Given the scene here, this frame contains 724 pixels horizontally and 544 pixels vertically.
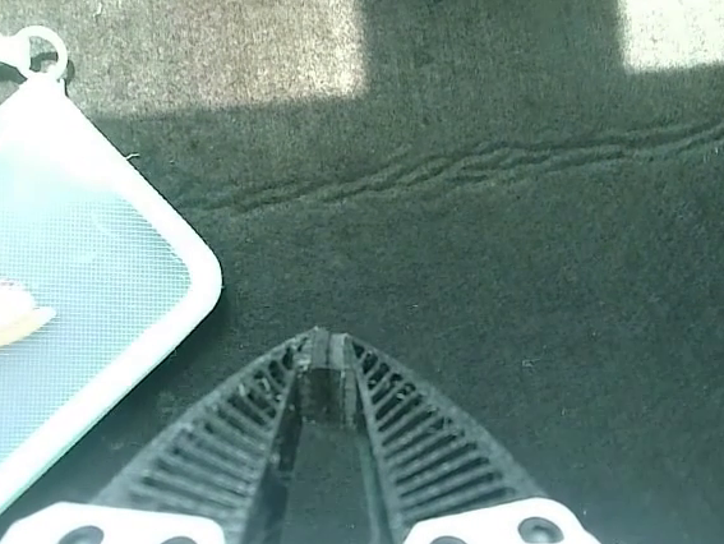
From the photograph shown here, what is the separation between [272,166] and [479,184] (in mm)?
101

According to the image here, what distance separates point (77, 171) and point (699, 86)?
309 millimetres

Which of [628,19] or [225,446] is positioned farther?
[628,19]

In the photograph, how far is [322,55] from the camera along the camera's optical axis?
0.923 feet

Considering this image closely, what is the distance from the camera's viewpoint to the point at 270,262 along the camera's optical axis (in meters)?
0.271

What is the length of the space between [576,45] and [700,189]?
0.312 feet

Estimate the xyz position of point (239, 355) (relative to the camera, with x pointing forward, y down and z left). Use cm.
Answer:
(26.5, 3.8, 5.6)

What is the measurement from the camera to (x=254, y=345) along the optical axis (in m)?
0.266

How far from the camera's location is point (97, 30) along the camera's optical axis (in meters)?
0.272

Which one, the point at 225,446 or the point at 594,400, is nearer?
the point at 225,446

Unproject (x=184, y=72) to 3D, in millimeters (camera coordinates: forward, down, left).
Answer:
(274, -96, 85)

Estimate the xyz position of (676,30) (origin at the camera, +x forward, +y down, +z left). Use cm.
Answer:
(30.1, -12.5, -16.3)

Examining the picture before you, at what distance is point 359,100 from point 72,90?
13.5 cm

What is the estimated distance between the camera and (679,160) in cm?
29.4

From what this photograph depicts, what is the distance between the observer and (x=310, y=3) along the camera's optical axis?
28.3 centimetres

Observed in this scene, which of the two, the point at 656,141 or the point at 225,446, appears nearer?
the point at 225,446

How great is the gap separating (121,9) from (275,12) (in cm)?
7.3

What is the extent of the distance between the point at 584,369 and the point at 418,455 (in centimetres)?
21.0

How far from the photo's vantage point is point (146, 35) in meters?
0.274

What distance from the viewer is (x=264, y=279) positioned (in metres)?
0.270

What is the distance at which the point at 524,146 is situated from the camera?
0.287 m
